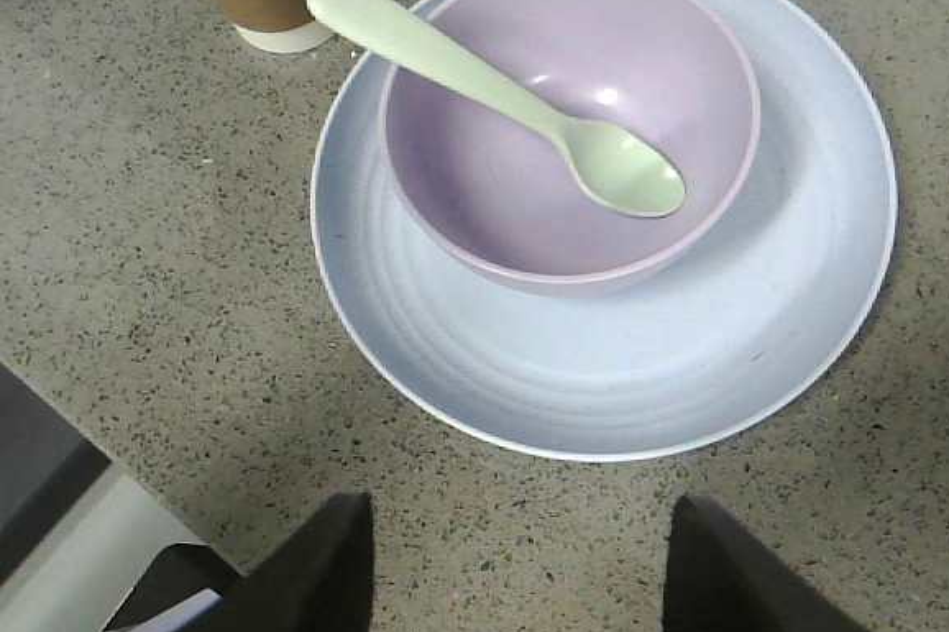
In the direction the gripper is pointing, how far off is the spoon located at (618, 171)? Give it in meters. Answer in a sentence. The along-axis distance from the fingertips to the spoon located at (618, 171) works out to 0.224 meters.
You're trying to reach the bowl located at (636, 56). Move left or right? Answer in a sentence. With respect to the fingers, the bowl located at (636, 56) is located on the right.
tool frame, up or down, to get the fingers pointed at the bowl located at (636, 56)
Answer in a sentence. In the gripper frame, the vertical direction toward the bowl located at (636, 56) is up.
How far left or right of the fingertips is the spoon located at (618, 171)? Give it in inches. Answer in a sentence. In the left-right direction, the spoon located at (618, 171) is displaced from the claw by 1.6 inches to the right.
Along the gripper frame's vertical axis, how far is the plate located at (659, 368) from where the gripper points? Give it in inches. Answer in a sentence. The TCP, moving up or down in the tool frame to center on the plate located at (659, 368), needs to go 1.9 inches down.
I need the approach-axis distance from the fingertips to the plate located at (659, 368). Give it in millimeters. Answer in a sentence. The remaining forward travel before the fingers are even with the plate located at (659, 368) is 186 millimeters.
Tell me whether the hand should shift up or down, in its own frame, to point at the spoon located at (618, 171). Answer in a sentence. In gripper coordinates, the vertical direction toward the spoon located at (618, 171) is up.
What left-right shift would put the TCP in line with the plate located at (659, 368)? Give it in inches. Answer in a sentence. The left/right displacement of the plate located at (659, 368) relative to the tool tip is 2.1 inches to the right.
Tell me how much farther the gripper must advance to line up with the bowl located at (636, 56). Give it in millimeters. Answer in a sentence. The forward offset of the bowl located at (636, 56) from the gripper's fingertips along the gripper's pointing direction is 247 millimeters.
